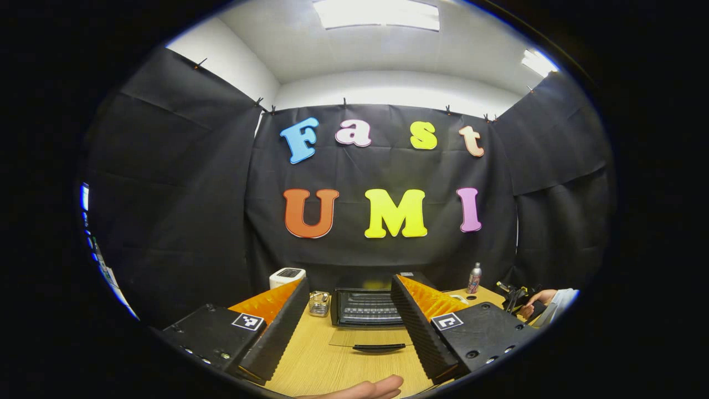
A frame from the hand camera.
Operator: I'd like to know which is nearer the camera: the spot at (215, 204) or the spot at (285, 80).
Robot: The spot at (215, 204).
Operator: Checking: how far is the spot at (347, 153) from my camera right now?
Robot: 98.8cm.
Operator: From the camera's point of view, which is nearer: the spot at (363, 305) or the spot at (261, 122)?
Robot: The spot at (363, 305).
Operator: Estimate the distance between the camera and the spot at (286, 223).
Robot: 91.0cm.
Operator: i need the depth for the spot at (218, 281)
Robot: 62.3cm.
Operator: Length of the straight line joining the spot at (218, 281) and the spot at (347, 153)?
Robot: 108.3cm.
